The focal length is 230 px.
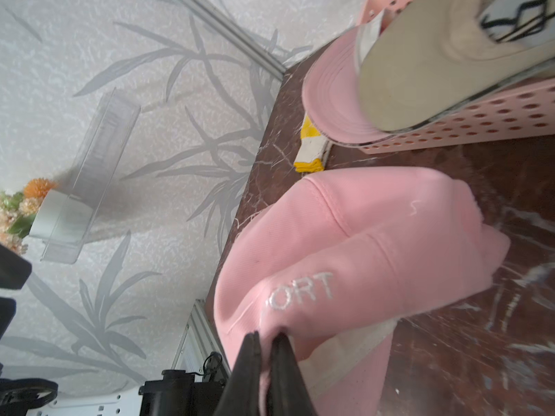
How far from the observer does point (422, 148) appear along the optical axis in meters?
0.30

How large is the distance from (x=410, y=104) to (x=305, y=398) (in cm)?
22.6

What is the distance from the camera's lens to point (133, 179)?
1.953 ft

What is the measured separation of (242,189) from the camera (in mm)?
755

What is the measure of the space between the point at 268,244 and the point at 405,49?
241 mm

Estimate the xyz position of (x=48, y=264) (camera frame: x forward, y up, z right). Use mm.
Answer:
(525, -126, -548)

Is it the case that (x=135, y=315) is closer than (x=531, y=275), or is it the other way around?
(x=531, y=275)

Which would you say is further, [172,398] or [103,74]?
[103,74]

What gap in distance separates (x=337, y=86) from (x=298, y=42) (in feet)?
1.46

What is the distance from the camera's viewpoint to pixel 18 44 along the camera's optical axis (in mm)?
453

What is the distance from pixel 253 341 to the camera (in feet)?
0.28

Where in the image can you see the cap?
(353,245)

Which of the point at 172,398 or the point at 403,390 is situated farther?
the point at 172,398

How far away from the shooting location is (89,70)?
0.52 metres

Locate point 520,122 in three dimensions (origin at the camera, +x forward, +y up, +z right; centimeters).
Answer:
(20.9, 6.6, 20.3)

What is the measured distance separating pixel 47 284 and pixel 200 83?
0.61 meters

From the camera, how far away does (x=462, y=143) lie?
0.877 ft

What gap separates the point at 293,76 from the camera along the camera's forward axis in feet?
2.15
